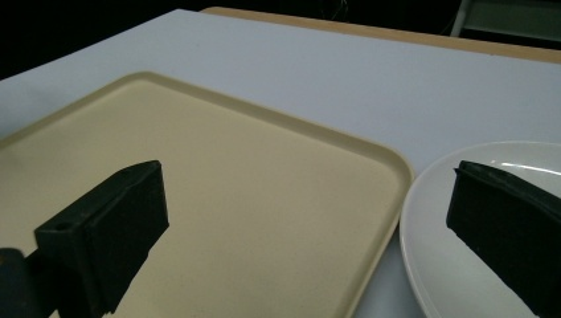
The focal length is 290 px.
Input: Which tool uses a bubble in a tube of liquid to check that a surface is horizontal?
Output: A spirit level
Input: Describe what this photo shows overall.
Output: A pale table holds an empty beige tray with rounded corners and, to its right, a white round plate that is partly out of view. Dark gripper fingers reach in from the left and right edges. The background beyond the table is mostly dark.
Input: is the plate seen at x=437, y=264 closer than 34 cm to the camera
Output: yep
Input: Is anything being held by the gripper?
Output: No, nothing
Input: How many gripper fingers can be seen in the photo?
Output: Two
